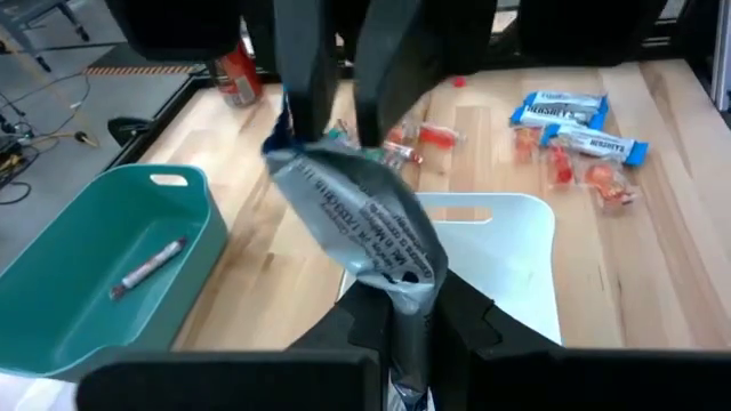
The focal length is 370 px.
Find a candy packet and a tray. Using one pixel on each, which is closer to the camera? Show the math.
Candy packet: at (354, 201), depth ≈ 7.6 cm
Tray: at (70, 330), depth ≈ 35.2 cm
Depths: 7.6 < 35.2
Answer: candy packet
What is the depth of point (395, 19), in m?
0.072
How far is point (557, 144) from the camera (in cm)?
38.9
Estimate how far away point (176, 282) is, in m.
0.320
